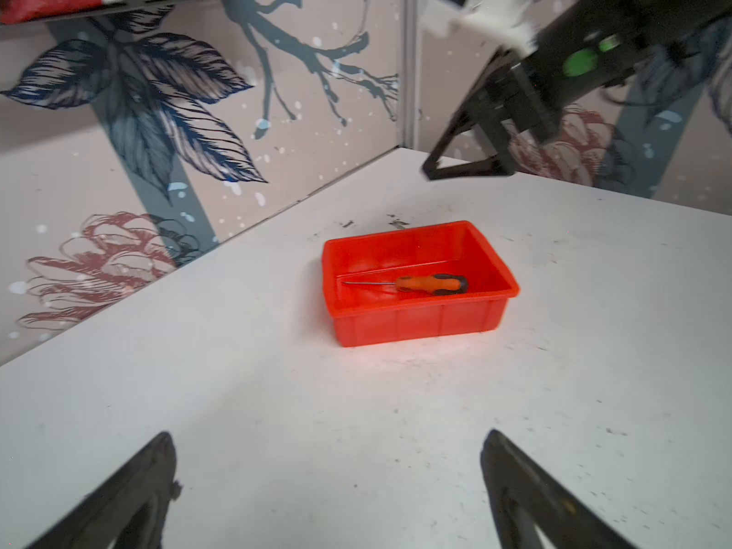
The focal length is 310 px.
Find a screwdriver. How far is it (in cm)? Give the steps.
Position in the image: (442, 284)
Edges: (361, 284), (468, 284)
Span in the image = 468 - 361 = 107 px
Actual span ≈ 12.7 cm
Distance = focal length * actual span / span in the image = 310 * 12.7 / 107 = 36.8 cm
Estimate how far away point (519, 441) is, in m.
0.254
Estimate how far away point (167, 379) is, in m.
0.348
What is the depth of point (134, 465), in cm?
7.8
